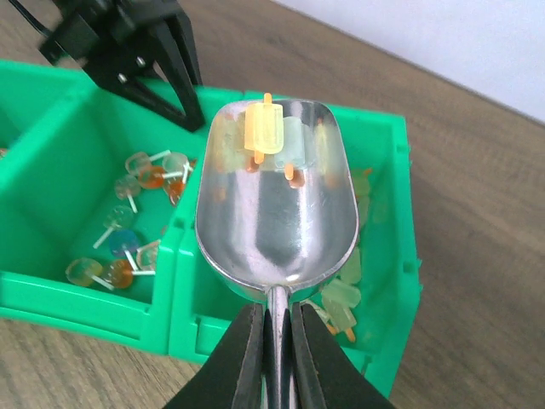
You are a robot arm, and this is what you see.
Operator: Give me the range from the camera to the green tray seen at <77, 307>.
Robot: 188 millimetres.
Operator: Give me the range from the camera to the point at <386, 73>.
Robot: 417 millimetres.
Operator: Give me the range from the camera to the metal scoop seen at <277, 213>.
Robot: 125 millimetres.
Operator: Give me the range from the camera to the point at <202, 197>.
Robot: 126 millimetres.
